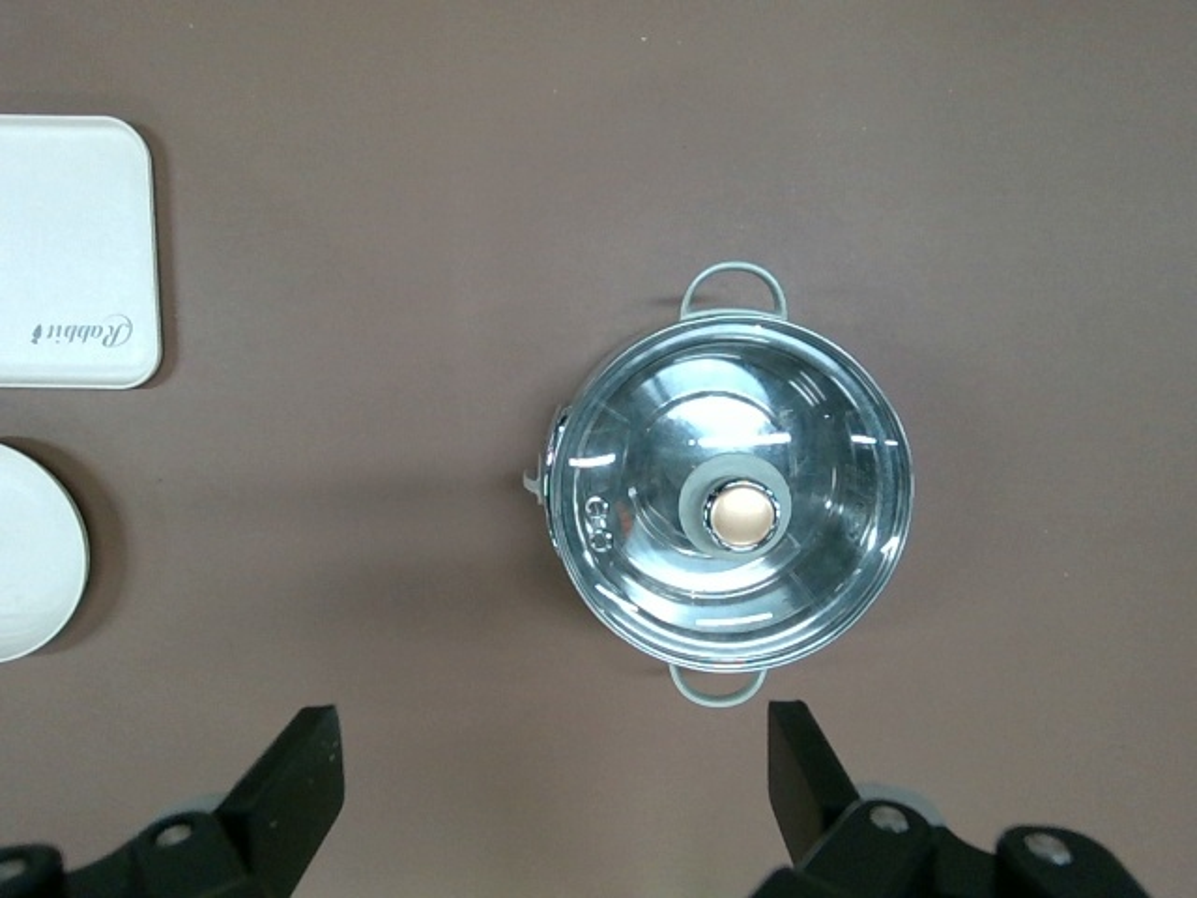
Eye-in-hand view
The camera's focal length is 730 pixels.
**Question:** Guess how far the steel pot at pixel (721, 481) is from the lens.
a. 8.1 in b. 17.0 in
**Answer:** b

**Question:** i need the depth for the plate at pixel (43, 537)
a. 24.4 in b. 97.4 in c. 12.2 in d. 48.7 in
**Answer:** a

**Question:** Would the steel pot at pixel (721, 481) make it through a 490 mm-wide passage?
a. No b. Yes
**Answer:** b

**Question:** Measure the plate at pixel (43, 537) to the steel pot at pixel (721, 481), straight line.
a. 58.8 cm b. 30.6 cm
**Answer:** a

